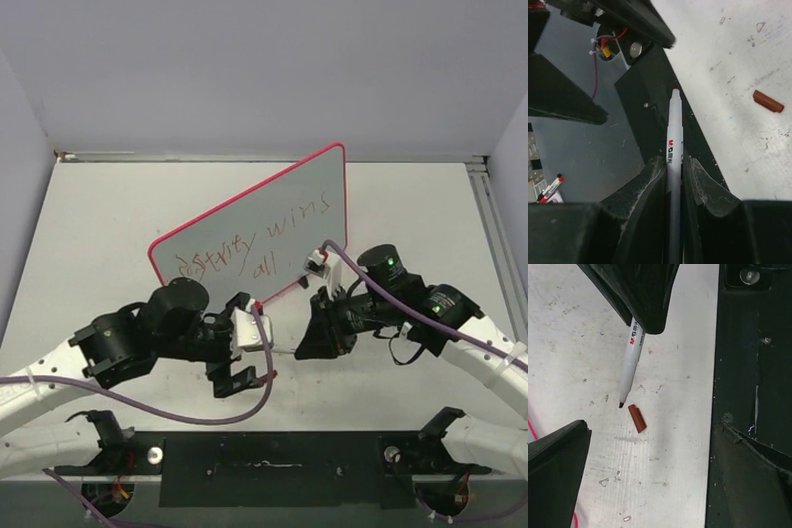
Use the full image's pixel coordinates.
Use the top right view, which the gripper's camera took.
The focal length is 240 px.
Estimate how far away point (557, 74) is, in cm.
18.7
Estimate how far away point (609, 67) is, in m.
0.50
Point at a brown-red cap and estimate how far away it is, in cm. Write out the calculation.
Position in the image: (768, 101)
Opposite edges: (753, 94), (782, 111)
Apparent size = sqrt((782 - 753)^2 + (111 - 94)^2) = 34 px
Actual size: about 4.2 cm
Depth = focal length * actual size / apparent size = 240 * 4.2 / 34 = 29.6 cm
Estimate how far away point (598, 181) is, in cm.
52.0
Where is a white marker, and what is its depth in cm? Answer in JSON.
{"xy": [673, 137], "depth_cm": 14.4}
